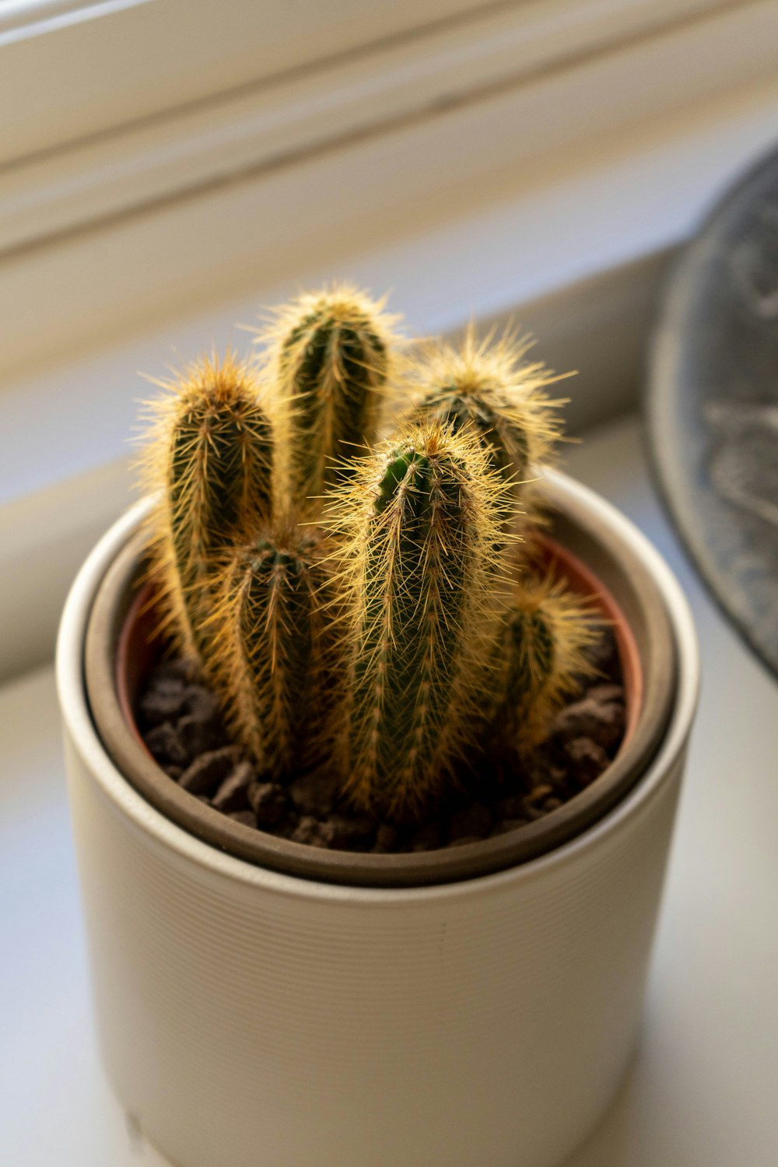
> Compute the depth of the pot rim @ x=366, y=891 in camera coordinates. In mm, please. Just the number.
292
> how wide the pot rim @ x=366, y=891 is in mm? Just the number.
108
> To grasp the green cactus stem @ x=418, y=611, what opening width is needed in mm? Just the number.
23
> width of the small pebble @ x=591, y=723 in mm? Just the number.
8
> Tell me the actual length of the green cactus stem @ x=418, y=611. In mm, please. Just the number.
64
